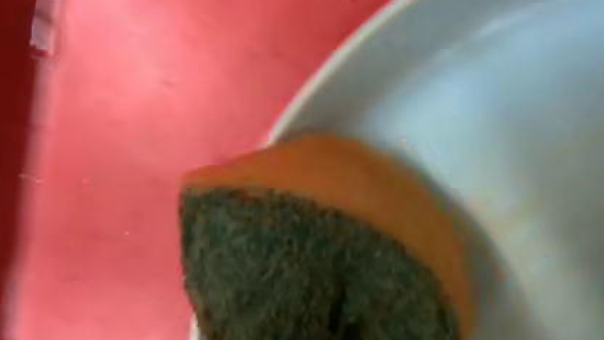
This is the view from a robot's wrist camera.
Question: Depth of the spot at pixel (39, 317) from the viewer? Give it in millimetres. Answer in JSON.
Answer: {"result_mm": 119}

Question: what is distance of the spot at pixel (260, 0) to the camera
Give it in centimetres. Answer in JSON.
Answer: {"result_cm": 10.3}

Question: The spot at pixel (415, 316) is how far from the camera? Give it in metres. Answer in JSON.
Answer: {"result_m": 0.079}

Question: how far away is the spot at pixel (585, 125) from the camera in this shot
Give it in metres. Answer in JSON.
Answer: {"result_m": 0.092}

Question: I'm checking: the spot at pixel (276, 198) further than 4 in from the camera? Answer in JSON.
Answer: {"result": false}

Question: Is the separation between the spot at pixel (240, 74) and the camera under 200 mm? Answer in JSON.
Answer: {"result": true}

